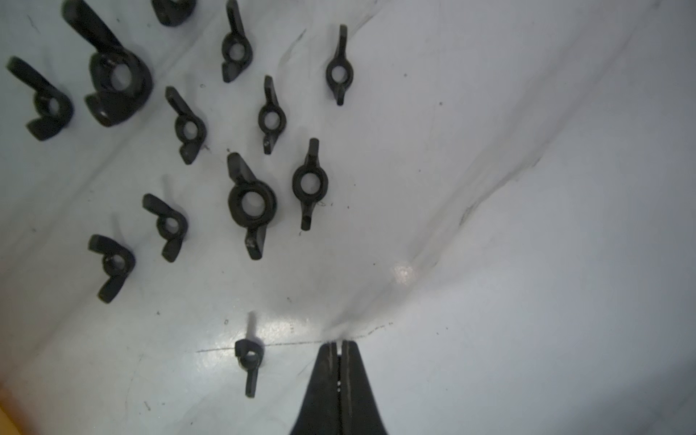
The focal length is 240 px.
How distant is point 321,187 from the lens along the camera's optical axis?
0.109 metres

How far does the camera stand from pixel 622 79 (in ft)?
0.384

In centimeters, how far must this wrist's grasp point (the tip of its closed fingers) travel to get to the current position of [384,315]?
3.7

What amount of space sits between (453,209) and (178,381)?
0.522ft

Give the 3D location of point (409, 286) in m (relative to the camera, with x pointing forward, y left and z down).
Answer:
(0.124, -0.034, 0.032)

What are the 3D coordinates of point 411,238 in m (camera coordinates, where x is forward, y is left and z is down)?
(0.120, -0.034, 0.010)

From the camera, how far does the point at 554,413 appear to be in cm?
14.0

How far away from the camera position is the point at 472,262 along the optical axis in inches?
4.90

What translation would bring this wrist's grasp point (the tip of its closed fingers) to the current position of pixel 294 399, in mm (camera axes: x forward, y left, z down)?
(33, 25, 39)

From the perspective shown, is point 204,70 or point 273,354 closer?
point 204,70

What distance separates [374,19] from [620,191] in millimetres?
147

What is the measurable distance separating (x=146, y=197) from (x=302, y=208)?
63mm

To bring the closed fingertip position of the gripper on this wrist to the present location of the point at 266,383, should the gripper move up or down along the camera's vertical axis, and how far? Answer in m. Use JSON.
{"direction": "down", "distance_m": 0.029}

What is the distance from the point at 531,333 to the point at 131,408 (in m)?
0.212

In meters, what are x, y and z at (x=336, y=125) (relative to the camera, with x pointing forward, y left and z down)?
(0.110, 0.002, -0.039)

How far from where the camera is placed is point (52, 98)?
0.330 ft

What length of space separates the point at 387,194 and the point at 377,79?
0.048 meters

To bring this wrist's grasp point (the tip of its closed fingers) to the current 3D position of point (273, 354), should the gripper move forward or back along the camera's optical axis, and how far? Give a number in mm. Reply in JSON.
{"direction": "forward", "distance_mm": 29}

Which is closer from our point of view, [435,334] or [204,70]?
[204,70]

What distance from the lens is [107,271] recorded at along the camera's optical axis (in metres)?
0.108

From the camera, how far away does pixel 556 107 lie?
117mm

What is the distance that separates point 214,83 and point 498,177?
0.449 feet

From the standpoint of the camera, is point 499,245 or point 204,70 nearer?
point 204,70

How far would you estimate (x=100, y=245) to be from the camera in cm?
10.0

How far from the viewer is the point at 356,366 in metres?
0.080
